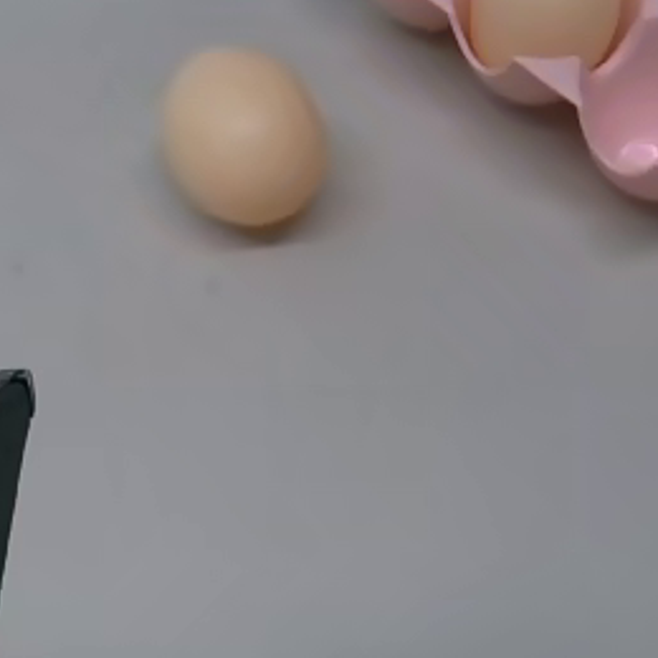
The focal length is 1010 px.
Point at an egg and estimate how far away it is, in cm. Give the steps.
Location: (246, 145)
Endpoints: (244, 51), (244, 226)
Apparent span = 226 − 51 = 175 px
Real span ≈ 3.9 cm
Depth = focal length × real span / apparent span = 1010 × 3.9 / 175 = 22.5 cm
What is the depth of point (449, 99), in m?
0.27
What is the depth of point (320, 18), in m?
0.29
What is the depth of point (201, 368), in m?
0.22
